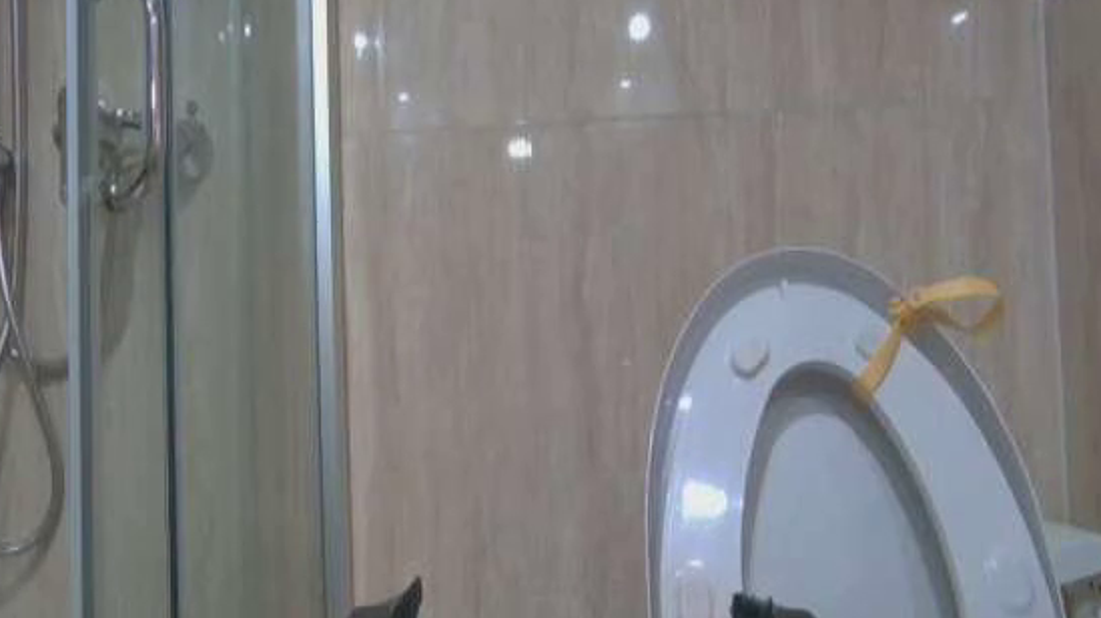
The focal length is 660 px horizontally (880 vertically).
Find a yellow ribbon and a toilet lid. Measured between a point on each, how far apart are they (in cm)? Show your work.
Yellow ribbon: at (919, 305), depth ≈ 68.3 cm
Toilet lid: at (883, 512), depth ≈ 68.8 cm
Difference across the image ≈ 16.7 cm
Depth difference = 68.8 - 68.3 = 0.5 cm
Distance = √(difference across the image² + depth difference²) = √(16.7² + 0.5²) = 16.7 cm
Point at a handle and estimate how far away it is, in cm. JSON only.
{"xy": [121, 191], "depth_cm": 58.3}
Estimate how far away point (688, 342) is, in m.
0.706
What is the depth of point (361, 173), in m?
1.002
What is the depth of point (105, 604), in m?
0.557
